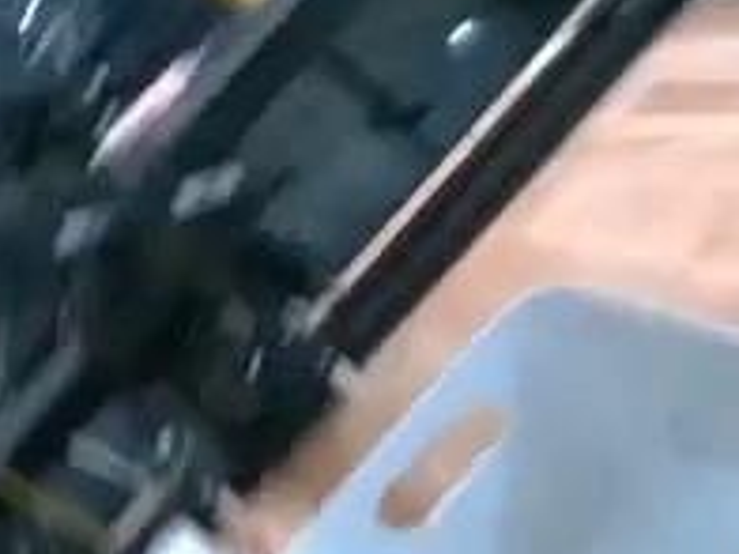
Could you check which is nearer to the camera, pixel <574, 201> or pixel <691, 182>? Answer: pixel <691, 182>
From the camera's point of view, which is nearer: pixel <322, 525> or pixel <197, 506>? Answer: pixel <322, 525>
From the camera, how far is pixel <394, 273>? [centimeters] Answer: around 80.8 cm
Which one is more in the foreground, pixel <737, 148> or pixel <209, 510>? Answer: pixel <737, 148>
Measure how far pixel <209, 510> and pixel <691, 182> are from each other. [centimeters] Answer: around 34.9 cm
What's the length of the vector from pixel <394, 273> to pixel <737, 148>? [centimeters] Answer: around 25.7 cm
